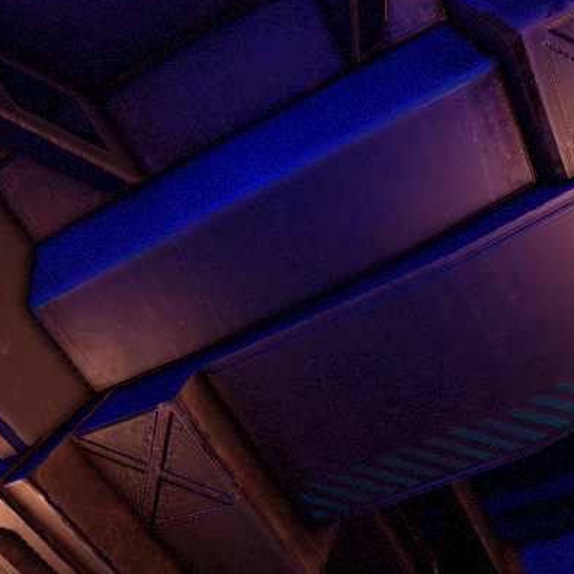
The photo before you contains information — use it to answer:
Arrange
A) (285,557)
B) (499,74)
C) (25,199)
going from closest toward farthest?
(499,74) → (285,557) → (25,199)

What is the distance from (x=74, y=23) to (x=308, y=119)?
553 mm

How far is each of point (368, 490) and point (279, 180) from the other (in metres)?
0.93

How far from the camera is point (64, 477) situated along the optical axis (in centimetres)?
128

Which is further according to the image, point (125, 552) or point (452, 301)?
point (125, 552)

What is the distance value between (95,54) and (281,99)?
457 mm

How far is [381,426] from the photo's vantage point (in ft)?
4.17

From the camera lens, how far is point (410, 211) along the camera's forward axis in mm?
1222

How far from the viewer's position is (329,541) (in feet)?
4.99

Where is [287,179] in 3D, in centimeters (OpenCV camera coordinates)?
(1, -27, 122)

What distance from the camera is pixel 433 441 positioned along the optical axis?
126 cm

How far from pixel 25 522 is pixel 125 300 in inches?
24.0

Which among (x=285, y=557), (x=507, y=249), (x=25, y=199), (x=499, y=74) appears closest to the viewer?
(x=507, y=249)

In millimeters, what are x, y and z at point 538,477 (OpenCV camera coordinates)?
(1291, 977, 2183)

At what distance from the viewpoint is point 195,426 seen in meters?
1.21

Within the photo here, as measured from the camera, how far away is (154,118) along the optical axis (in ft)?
4.50

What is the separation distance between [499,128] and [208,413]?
3.54 ft

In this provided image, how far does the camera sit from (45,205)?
154 centimetres

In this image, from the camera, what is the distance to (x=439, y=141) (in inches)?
46.5

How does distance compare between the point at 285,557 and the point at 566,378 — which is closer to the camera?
the point at 566,378

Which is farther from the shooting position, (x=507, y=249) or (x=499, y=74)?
(x=499, y=74)

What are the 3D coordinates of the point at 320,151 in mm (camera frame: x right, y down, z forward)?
(94, -342, 1201)

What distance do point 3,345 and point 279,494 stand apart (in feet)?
2.90
